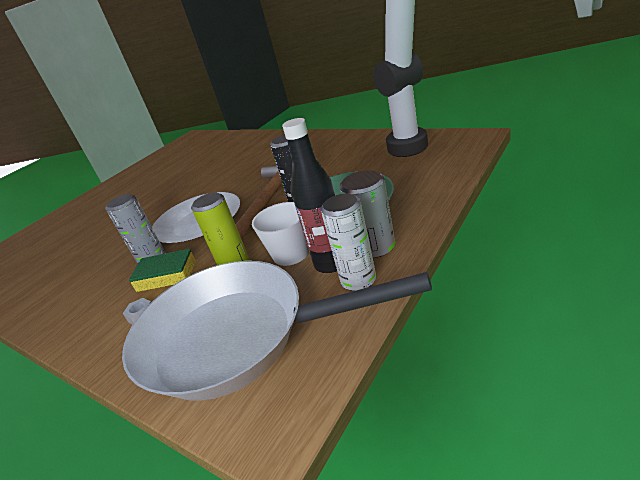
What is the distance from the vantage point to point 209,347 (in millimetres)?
596

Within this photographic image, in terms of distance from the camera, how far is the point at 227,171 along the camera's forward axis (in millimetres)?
1120

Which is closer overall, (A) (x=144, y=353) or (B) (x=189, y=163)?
(A) (x=144, y=353)

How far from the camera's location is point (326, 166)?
1.002 metres

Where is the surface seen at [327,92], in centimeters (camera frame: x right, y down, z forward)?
(6.5, -128.8, 383.7)

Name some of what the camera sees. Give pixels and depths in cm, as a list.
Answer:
- can (219,228): 67.6 cm

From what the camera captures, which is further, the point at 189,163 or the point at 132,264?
the point at 189,163

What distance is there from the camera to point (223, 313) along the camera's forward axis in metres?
0.648

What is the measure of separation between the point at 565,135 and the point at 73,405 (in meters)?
2.551

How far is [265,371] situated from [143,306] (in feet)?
0.892

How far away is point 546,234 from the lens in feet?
5.566

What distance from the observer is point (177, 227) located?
0.916 meters

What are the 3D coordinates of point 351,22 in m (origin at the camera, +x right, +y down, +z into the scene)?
(0.251, -1.732, 3.499)

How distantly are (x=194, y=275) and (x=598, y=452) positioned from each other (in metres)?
1.010

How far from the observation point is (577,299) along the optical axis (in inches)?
55.22

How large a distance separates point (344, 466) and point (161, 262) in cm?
74.3

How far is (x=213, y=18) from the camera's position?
3111 millimetres

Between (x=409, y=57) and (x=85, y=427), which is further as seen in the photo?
(x=85, y=427)
